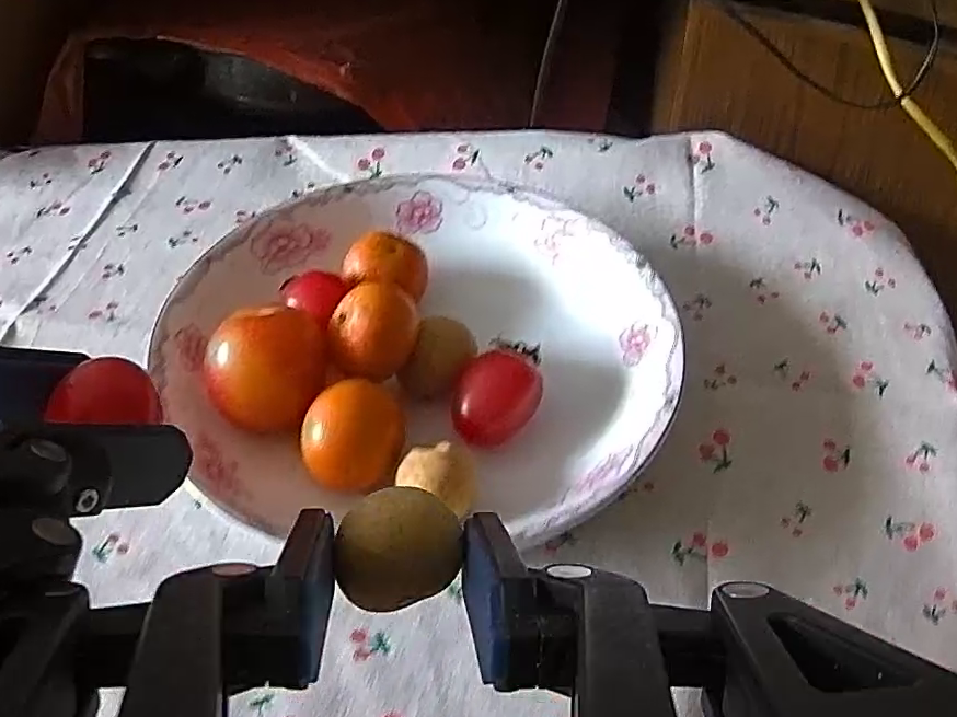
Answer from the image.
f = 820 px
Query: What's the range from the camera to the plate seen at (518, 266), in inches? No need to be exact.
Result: Approximately 12in
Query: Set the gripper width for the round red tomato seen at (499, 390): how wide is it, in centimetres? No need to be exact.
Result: Approximately 3cm
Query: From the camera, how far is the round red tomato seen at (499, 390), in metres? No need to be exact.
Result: Approximately 0.26m
